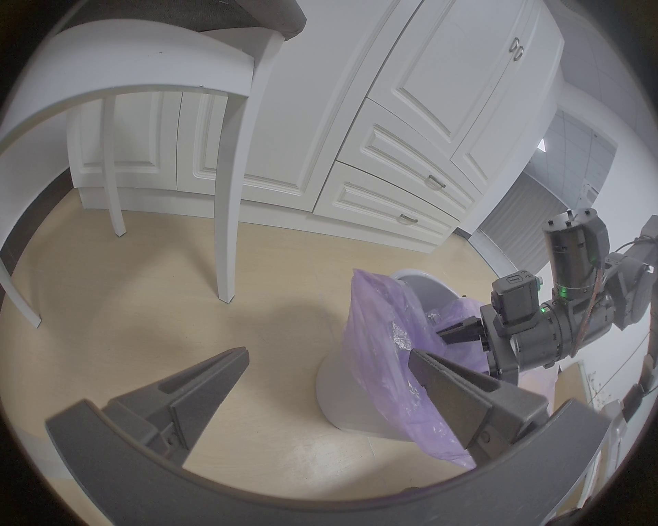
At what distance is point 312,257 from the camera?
0.541 m

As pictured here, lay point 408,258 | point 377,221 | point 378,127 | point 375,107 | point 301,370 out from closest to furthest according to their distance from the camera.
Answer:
1. point 301,370
2. point 375,107
3. point 378,127
4. point 377,221
5. point 408,258

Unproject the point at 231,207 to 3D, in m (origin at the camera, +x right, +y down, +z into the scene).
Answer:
(-0.122, -0.070, 0.199)

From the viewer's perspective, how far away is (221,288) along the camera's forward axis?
305mm

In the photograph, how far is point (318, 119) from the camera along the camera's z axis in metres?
0.351

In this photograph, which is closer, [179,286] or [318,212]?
[179,286]

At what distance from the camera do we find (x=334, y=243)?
0.643 m

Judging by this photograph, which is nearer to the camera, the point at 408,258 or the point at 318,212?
the point at 318,212

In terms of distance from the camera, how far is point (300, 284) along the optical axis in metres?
0.450

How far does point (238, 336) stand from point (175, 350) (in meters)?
0.118

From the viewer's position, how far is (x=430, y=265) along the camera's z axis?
88.3 cm

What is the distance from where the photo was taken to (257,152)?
0.375m

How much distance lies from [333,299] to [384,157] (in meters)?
0.436

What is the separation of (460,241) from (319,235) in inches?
76.79

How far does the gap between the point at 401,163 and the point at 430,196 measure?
0.742 feet

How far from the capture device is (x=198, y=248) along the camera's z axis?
0.390 metres

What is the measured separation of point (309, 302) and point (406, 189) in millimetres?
507

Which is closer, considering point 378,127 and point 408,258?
point 378,127

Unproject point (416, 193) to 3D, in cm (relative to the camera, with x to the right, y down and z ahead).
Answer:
(32.8, -26.4, 60.3)

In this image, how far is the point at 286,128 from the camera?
35.0cm

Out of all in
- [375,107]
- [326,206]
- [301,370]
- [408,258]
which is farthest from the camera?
[408,258]

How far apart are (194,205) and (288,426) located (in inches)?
22.64

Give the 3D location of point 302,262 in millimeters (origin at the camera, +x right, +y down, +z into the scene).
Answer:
(-78, -4, 509)
